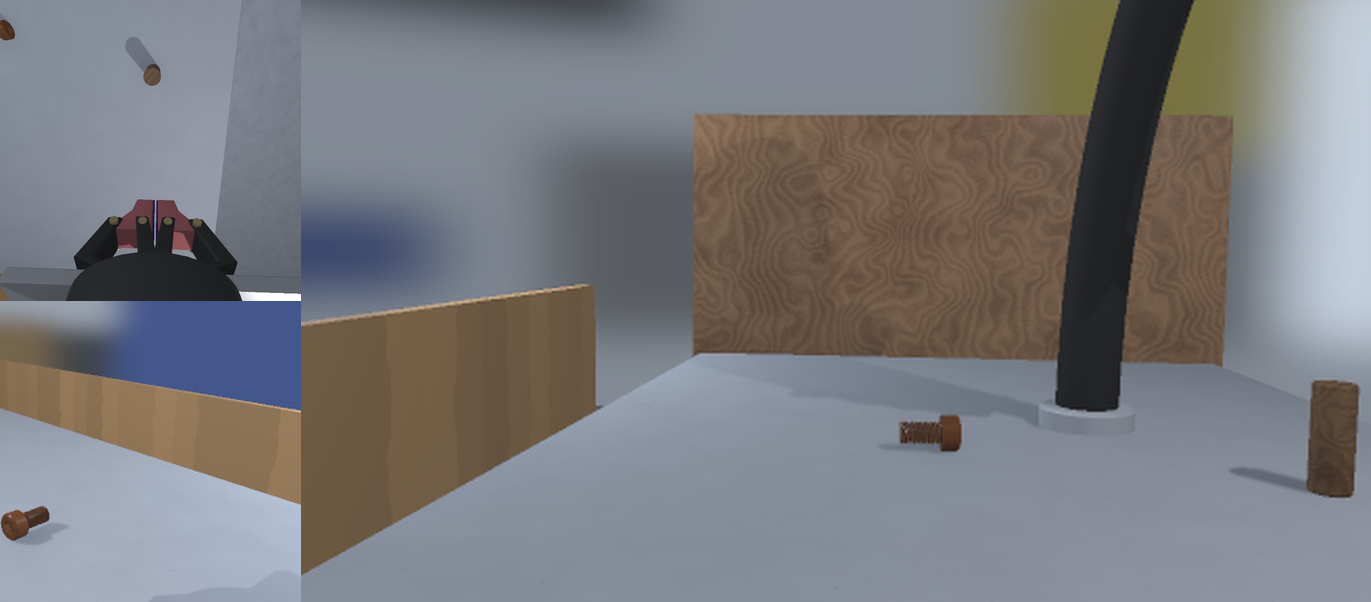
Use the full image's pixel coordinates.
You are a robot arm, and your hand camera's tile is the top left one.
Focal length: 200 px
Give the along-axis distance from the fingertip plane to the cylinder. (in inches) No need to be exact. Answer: 10
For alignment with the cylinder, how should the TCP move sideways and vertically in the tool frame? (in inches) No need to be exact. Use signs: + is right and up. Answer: +0, +2
